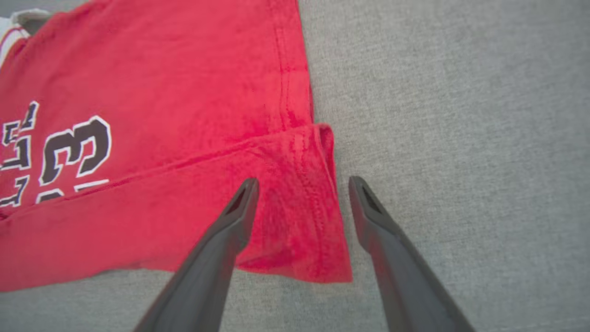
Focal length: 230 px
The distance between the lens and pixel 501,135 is 11.1 centimetres.
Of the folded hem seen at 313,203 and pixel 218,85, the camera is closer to the folded hem seen at 313,203.
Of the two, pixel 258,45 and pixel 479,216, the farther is pixel 258,45.
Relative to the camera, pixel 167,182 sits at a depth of 14.1 centimetres.
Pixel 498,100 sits 11.4 centimetres from the camera.
